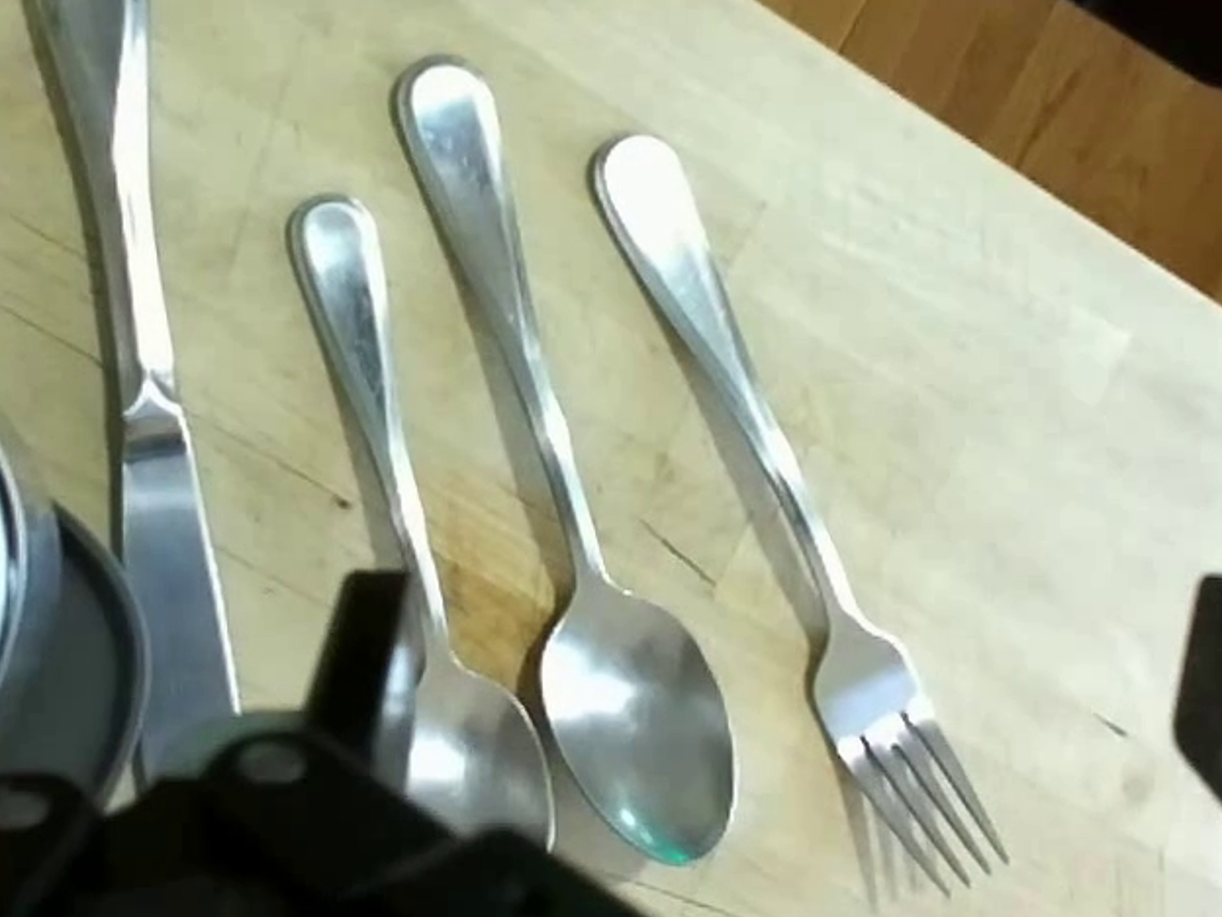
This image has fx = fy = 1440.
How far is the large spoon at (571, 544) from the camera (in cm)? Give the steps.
Actual size ≈ 19.0 cm
Endpoints: (396, 87), (692, 859)
Size in the image = √((692 - 396)² + (859 - 87)²) = 827 px
Depth = focal length × actual size / size in the image = 1440 × 19.0 / 827 = 33.1 cm
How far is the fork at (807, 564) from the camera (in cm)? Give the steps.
Actual size ≈ 19.9 cm
Endpoints: (609, 146), (956, 877)
Size in the image = √((956 - 609)² + (877 - 146)²) = 809 px
Depth = focal length × actual size / size in the image = 1440 × 19.9 / 809 = 35.4 cm
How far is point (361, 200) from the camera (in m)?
0.34
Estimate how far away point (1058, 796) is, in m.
0.36
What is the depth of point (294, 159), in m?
0.33
